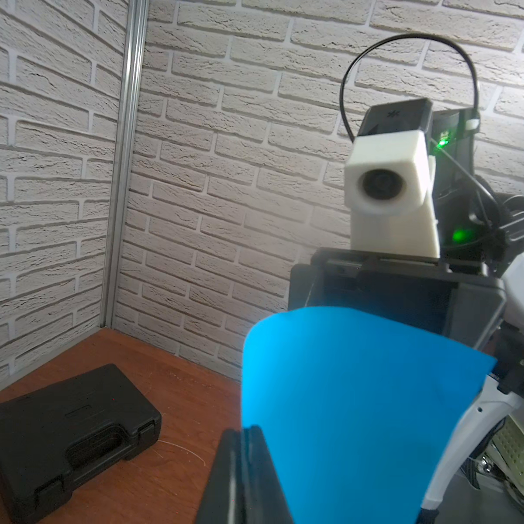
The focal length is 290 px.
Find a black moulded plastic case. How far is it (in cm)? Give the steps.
Position in the image: (71, 435)
Edges: (52, 383), (90, 479)
Size in pixels = sqrt((90 - 52)^2 + (479 - 383)^2) = 103 px
Actual size ≈ 17.8 cm
Depth = focal length * actual size / size in pixels = 290 * 17.8 / 103 = 50.1 cm
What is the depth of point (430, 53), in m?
0.561
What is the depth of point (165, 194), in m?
0.789
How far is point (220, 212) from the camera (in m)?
0.759
